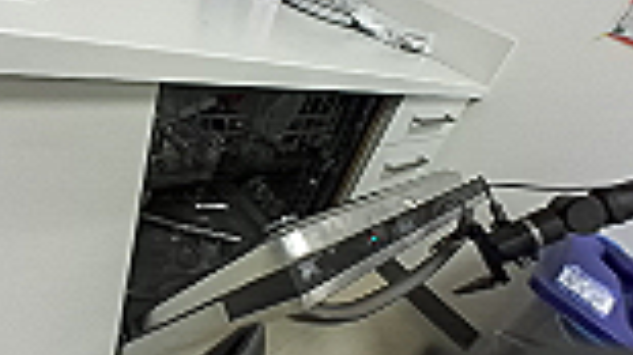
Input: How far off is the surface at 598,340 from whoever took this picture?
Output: 68.3 cm
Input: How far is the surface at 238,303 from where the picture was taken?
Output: 43.1 cm
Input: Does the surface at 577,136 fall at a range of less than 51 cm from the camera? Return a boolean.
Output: False
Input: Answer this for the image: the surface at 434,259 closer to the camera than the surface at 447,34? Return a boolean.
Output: True
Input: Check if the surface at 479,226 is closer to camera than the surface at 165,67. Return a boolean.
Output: False
